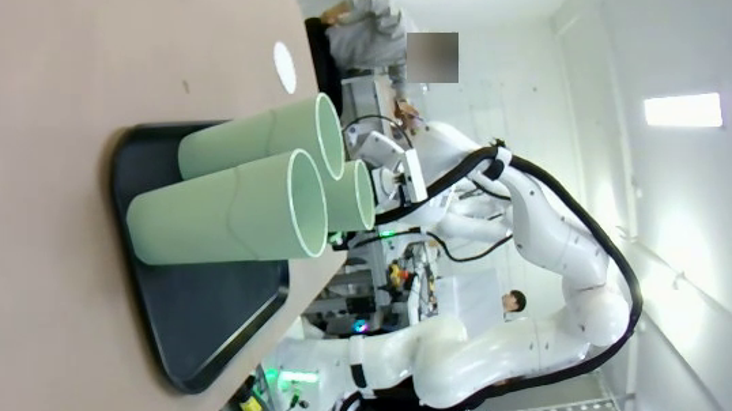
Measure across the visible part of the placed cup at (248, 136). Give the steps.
True size: about 16.1 cm
Opposite edges: (187, 136), (340, 136)
Apparent size = 340 - 187 = 153 px
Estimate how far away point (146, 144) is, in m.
0.45
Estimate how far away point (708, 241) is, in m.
2.36
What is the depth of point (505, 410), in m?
4.21
